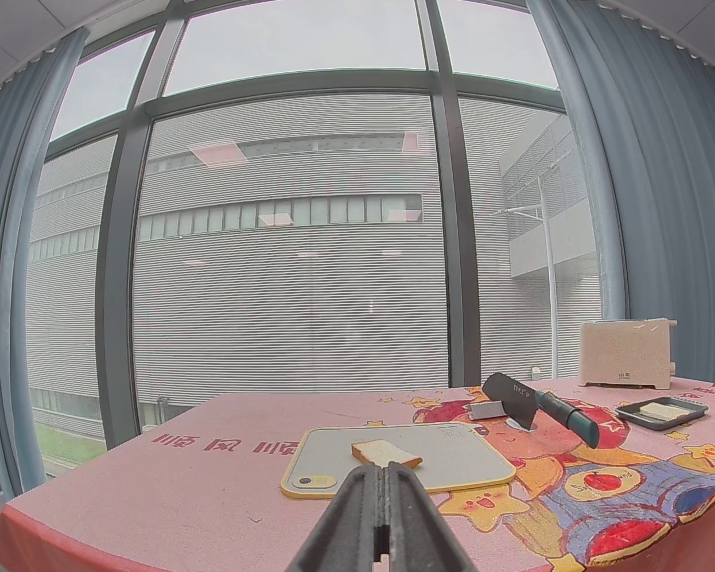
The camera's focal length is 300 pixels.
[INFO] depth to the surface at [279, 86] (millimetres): 1188
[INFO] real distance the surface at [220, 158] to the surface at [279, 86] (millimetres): 402
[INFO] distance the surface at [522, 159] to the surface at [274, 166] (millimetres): 1024
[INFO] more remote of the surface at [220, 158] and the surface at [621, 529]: surface at [220, 158]
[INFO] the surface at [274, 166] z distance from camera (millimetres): 1171
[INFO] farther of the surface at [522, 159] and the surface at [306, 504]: surface at [522, 159]
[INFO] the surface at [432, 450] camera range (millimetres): 350
